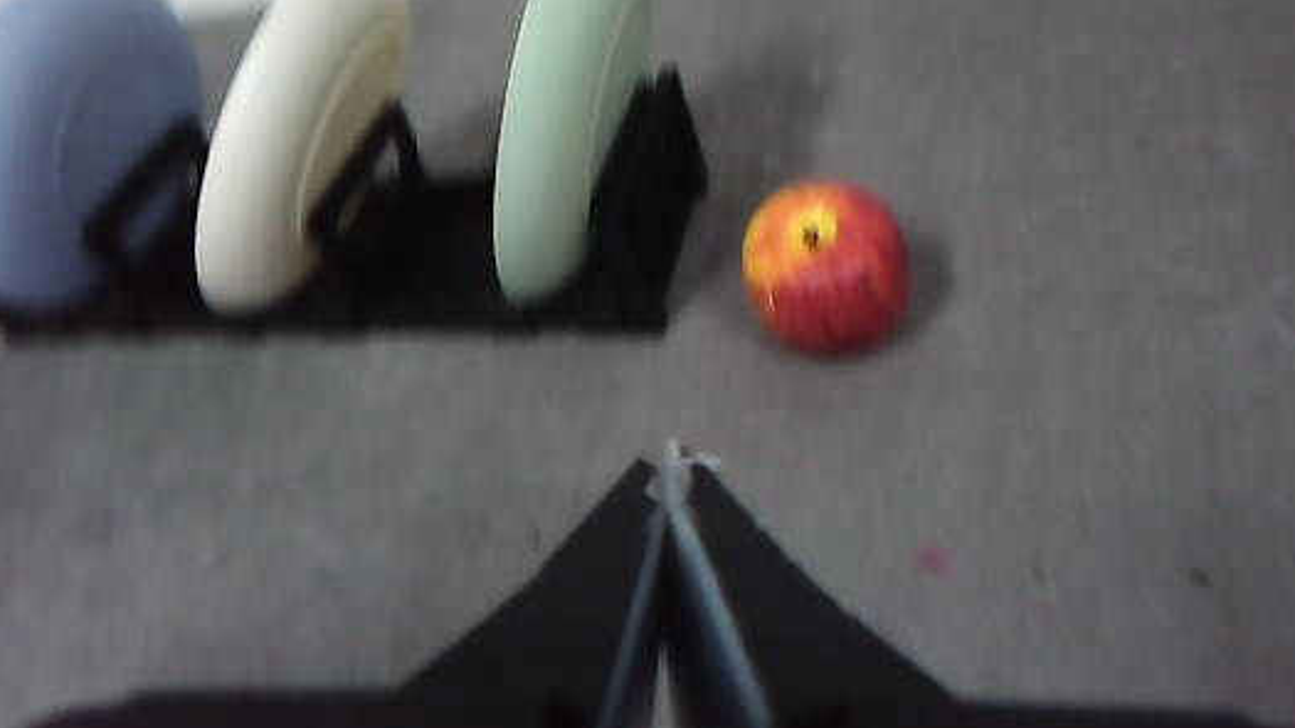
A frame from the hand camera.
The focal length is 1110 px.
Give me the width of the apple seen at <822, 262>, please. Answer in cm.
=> about 6.8 cm
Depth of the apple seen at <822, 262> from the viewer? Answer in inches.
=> about 17.8 in
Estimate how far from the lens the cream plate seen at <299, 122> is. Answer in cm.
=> about 48.2 cm
